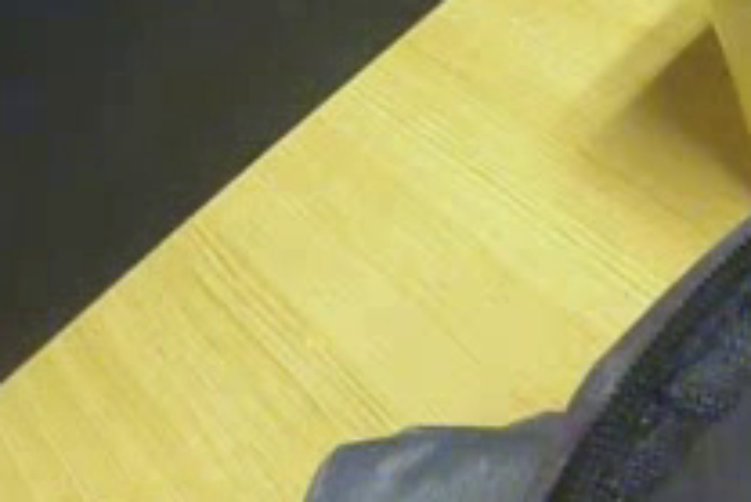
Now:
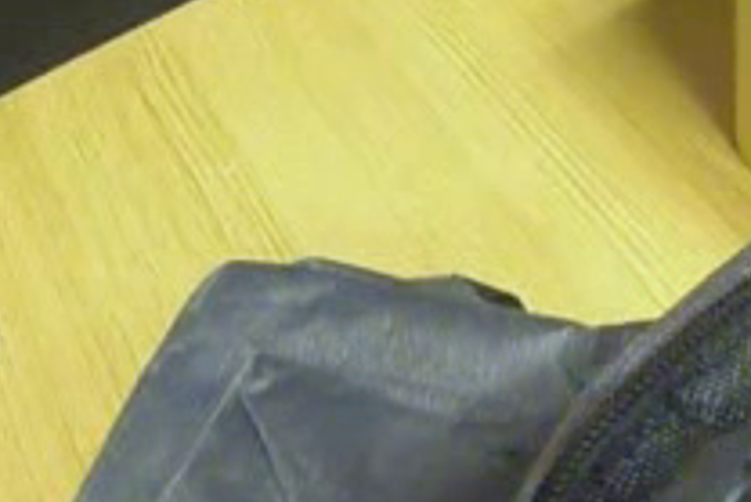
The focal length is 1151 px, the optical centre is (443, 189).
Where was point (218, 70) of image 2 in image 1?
[271, 244]
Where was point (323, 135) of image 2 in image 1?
[390, 288]
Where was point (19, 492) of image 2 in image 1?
out of view
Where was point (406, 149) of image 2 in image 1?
[471, 286]
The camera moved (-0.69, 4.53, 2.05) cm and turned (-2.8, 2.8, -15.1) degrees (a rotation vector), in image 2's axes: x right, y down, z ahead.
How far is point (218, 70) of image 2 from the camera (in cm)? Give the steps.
Same point in image 1: (271, 244)
Lens distortion: too large to triangulate
Depth by eye ≈ 59.1 cm
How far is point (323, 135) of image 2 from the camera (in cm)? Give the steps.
Same point in image 1: (390, 288)
Lens distortion: too large to triangulate
Depth by eye ≈ 55.0 cm
